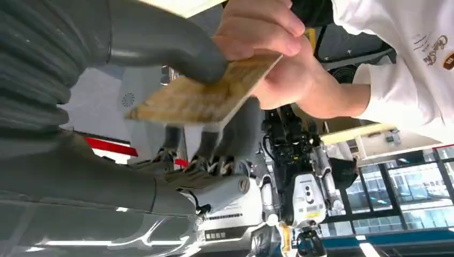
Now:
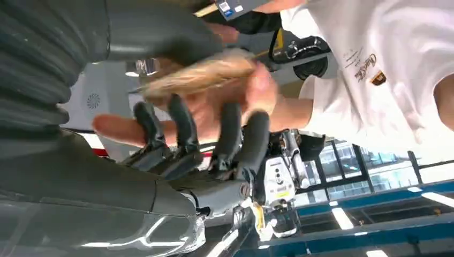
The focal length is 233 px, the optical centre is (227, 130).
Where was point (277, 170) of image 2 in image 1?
[307, 188]
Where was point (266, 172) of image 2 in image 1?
[296, 189]
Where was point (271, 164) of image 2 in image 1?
[301, 181]
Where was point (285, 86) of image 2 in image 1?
hidden
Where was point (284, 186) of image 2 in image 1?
[315, 205]
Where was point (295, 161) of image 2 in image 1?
[326, 181]
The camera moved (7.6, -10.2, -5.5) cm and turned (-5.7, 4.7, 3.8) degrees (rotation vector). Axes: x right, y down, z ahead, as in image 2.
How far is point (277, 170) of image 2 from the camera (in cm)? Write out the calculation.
Same point in image 1: (307, 188)
Lens distortion: small
Without the rotation = (307, 188) rotated by (5.7, -4.7, -3.8) degrees = (288, 158)
Disparity in y = 158 - 170 = -12 px
Pixels from centre = 158 - 130 = 28 px
Depth = (focal length * move down - pixels from centre * move ahead) / disparity = (233 * (-10.2) - 28 * (-5.5)) / (-12) = (-2376.6 - (-154)) / (-12) = -2222.6 / (-12) = 185.2 cm
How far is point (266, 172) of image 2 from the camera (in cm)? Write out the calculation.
Same point in image 1: (296, 189)
Lens distortion: small
Without the rotation = (296, 189) rotated by (5.7, -4.7, -3.8) degrees = (277, 160)
Disparity in y = 160 - 172 = -12 px
Pixels from centre = 160 - 130 = 30 px
Depth = (focal length * move down - pixels from centre * move ahead) / disparity = (233 * (-10.2) - 30 * (-5.5)) / (-12) = (-2376.6 - (-165)) / (-12) = -2211.6 / (-12) = 184.3 cm
